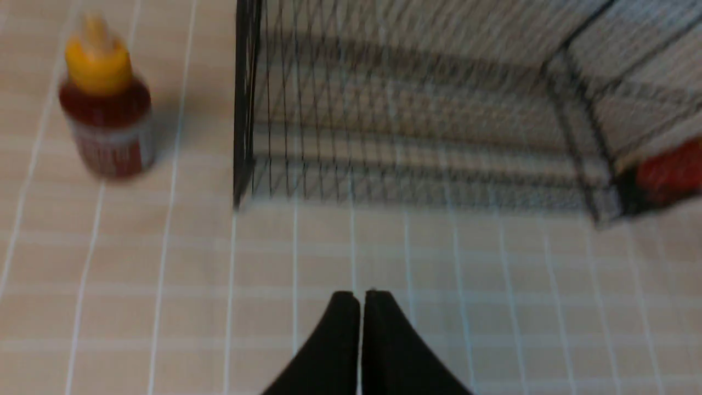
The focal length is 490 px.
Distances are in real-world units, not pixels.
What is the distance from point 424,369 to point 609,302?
470mm

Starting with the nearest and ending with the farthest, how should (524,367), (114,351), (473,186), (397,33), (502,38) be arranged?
(114,351), (524,367), (473,186), (397,33), (502,38)

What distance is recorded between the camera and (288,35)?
49.1 cm

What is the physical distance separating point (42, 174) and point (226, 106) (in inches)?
5.95

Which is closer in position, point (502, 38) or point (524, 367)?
point (524, 367)

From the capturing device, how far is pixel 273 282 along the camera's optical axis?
38.2cm

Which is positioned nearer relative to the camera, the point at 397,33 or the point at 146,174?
the point at 146,174

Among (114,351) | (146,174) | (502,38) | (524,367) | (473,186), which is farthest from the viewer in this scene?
(502,38)

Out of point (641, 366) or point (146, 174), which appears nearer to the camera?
point (146, 174)

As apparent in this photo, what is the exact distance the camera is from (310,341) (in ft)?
0.29

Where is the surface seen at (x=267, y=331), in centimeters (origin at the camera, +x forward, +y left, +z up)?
(36.6, 6.3, -9.5)

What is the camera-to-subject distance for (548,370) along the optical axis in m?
0.43

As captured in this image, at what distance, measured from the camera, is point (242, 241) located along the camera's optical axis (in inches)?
15.22

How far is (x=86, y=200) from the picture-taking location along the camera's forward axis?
1.190 feet

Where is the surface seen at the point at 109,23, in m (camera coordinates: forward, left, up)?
(0.440, 0.215, 0.159)

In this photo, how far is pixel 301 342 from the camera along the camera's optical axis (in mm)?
372

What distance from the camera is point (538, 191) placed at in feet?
1.65

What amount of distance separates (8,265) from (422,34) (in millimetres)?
446

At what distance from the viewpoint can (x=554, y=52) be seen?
61.6cm

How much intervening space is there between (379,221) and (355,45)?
0.20 meters

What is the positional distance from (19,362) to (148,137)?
16.4 cm

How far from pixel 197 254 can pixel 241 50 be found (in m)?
0.19

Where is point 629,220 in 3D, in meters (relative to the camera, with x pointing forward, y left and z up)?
(0.531, -0.295, -0.018)
